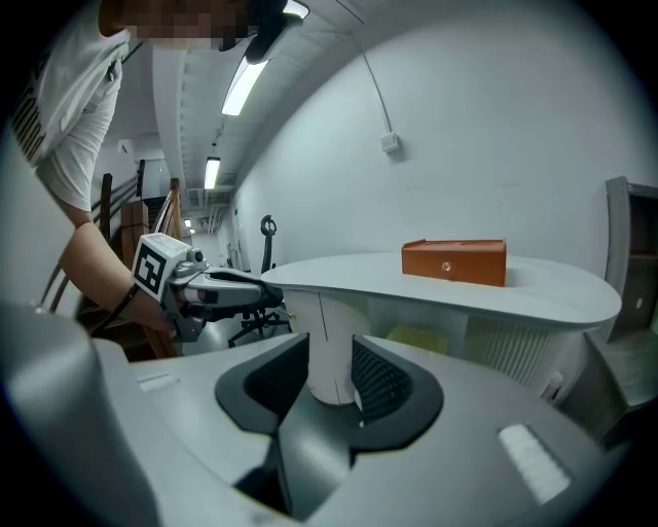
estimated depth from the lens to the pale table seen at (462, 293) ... 229 millimeters
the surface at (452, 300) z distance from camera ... 221 millimeters
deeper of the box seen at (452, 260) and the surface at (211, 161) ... the surface at (211, 161)
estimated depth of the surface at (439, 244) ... 370 millimeters
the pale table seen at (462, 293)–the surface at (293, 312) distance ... 565 millimeters
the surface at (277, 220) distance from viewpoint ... 1755 millimeters
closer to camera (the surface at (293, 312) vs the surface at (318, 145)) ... the surface at (293, 312)
